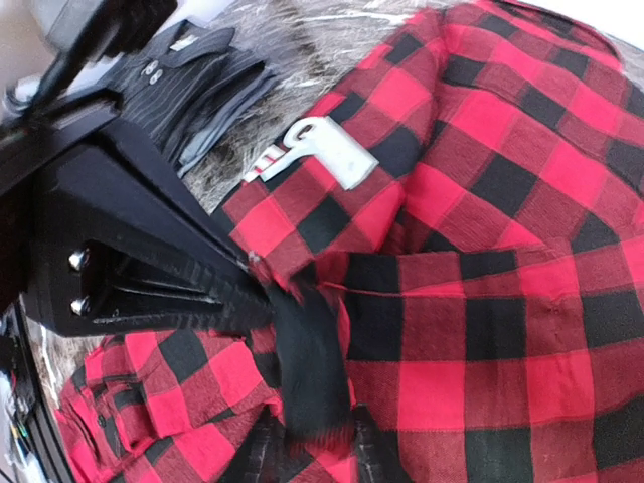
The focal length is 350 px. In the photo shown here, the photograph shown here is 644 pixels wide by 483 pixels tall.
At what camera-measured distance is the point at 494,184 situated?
0.210 meters

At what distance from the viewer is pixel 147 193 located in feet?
0.280

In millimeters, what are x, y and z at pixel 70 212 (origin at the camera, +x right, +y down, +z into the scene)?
(-58, -7, 69)

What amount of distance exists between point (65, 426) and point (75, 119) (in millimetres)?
342

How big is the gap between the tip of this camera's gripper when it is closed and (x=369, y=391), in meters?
0.088

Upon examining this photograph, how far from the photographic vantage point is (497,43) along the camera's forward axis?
23.9 centimetres

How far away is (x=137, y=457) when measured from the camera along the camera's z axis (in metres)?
0.225

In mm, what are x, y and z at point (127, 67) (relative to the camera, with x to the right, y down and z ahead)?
(-250, -234, 377)

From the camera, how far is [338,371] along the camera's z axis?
3.25 inches

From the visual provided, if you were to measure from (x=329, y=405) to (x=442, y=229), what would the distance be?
6.37 inches

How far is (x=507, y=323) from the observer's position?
0.561ft

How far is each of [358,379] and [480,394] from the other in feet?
0.226

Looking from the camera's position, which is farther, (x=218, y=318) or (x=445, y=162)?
(x=445, y=162)

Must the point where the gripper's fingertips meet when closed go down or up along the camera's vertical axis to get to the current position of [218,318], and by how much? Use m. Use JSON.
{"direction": "up", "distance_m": 0.028}

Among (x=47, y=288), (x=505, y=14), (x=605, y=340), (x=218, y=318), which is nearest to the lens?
(x=47, y=288)

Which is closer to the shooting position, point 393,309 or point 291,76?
point 393,309

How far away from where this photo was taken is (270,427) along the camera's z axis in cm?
7.8

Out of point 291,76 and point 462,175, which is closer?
point 462,175

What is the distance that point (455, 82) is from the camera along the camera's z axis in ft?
0.810

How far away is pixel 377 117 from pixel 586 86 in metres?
0.185

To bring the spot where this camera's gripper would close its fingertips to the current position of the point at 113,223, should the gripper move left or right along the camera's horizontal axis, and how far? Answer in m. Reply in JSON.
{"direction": "left", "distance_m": 0.049}

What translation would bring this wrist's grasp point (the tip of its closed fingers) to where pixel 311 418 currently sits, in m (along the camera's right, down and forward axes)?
(-0.001, -0.008, -0.015)

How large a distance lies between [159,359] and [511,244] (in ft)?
0.893

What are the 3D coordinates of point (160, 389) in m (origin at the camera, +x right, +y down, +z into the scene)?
(-0.121, 0.117, 0.239)

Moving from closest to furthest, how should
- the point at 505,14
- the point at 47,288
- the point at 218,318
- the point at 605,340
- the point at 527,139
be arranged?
the point at 47,288 → the point at 218,318 → the point at 605,340 → the point at 527,139 → the point at 505,14

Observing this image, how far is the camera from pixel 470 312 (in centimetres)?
17.8

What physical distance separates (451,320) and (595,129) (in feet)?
0.614
